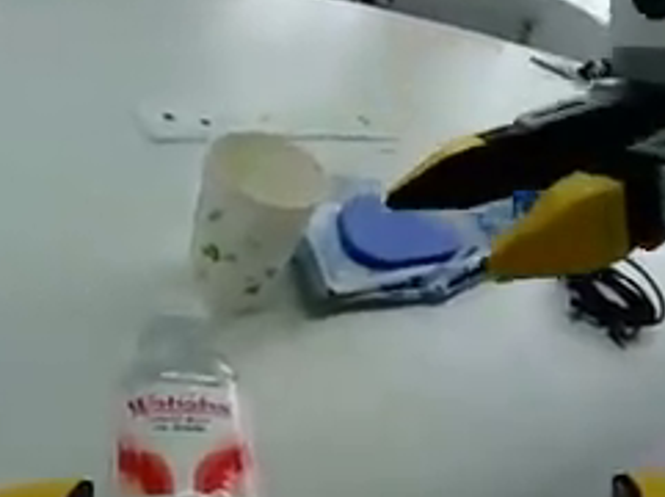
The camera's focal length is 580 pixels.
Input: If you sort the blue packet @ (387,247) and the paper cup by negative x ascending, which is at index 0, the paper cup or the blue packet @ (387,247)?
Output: the blue packet
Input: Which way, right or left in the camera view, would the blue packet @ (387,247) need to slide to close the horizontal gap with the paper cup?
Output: left
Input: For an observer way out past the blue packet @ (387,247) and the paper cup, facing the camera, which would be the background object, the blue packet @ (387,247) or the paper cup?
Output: the paper cup
